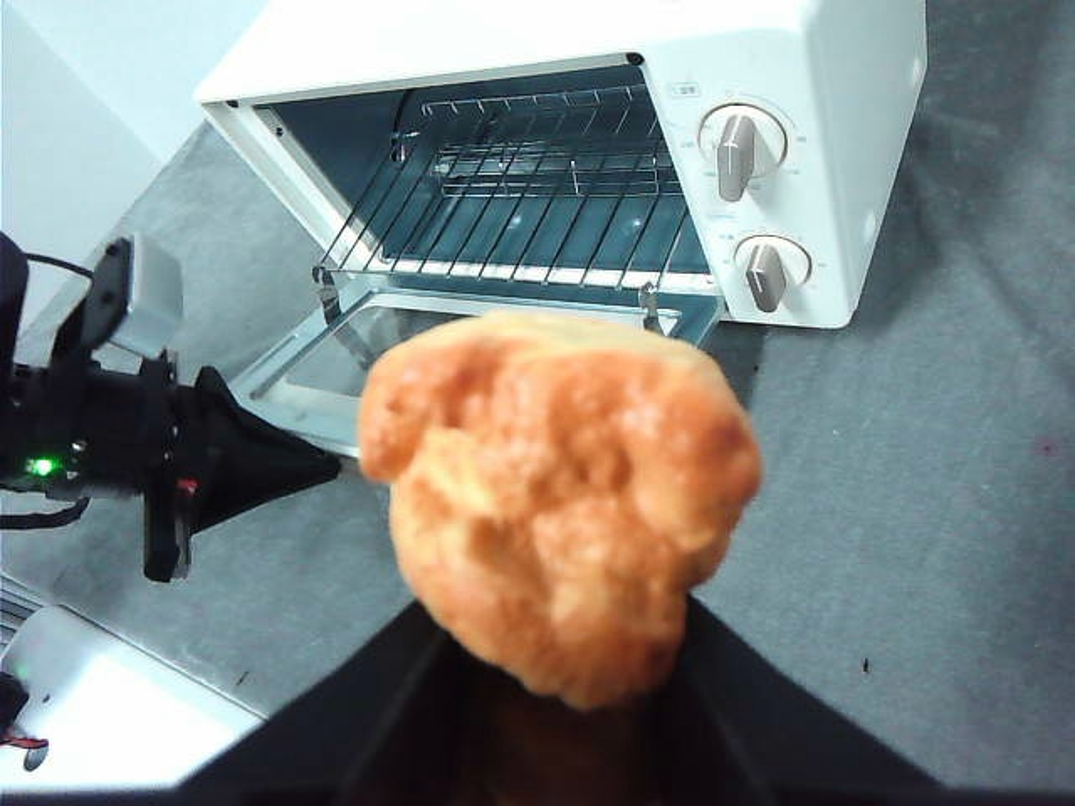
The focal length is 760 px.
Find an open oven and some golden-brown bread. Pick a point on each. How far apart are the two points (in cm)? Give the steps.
Open oven: pixel (840, 151), depth ≈ 32.3 cm
Golden-brown bread: pixel (563, 506), depth ≈ 8.4 cm
Gap across the image ≈ 16.9 cm
Depth gap = 32.3 - 8.4 = 23.9 cm
Total distance = √(gap across the image² + depth gap²) = √(16.9² + 23.9²) = 29.3 cm
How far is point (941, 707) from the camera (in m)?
0.310
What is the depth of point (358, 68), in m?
0.377
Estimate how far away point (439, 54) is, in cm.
35.3
